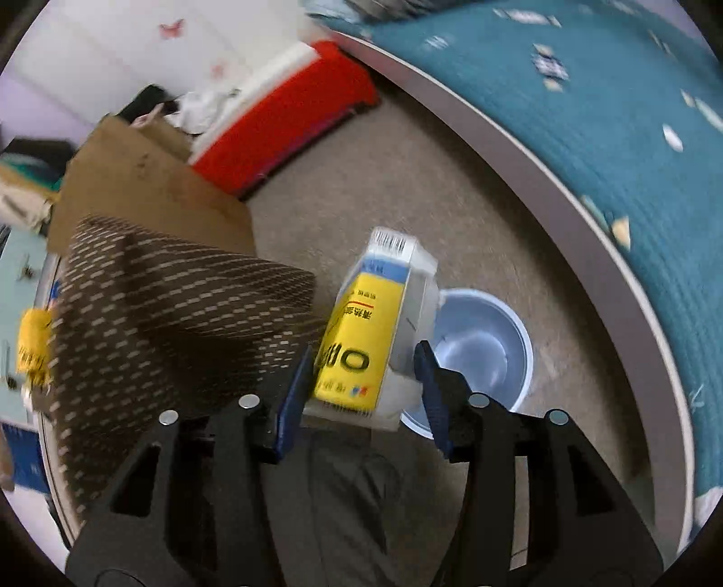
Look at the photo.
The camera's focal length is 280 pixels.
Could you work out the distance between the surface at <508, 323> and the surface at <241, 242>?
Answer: 38.4 inches.
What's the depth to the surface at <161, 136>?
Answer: 30.6 inches.
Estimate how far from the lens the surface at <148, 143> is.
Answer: 27.5 inches.
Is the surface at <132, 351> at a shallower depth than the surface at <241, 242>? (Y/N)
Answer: Y.
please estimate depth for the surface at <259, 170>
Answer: 42.7 inches.
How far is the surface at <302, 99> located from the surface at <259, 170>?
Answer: 14.4 inches.
